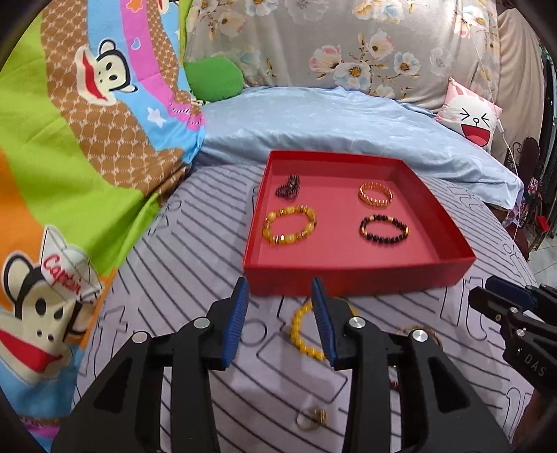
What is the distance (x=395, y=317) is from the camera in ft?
0.561

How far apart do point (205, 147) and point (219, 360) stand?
0.488 m

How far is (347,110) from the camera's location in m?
0.682

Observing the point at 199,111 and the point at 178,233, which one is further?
the point at 199,111

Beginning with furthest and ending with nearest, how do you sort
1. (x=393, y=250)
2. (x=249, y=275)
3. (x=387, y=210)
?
(x=387, y=210) → (x=393, y=250) → (x=249, y=275)

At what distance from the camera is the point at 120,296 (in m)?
0.184

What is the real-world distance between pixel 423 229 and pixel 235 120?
1.687 ft

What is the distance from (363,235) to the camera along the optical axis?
0.252 m

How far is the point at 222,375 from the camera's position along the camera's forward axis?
0.139 m

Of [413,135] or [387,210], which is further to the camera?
[413,135]

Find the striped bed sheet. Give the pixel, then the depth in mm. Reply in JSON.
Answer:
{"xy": [181, 278], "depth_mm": 210}

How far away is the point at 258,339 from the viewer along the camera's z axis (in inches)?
6.51

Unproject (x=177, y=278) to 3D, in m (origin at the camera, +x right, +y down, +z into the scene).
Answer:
(-0.110, 0.057, 0.209)

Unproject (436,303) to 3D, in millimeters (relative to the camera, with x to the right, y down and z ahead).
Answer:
(170, 82, 174)

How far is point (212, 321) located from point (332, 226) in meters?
0.218

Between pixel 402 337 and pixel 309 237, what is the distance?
190 millimetres

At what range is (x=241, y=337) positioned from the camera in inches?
6.55

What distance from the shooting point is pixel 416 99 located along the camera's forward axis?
91.1 cm
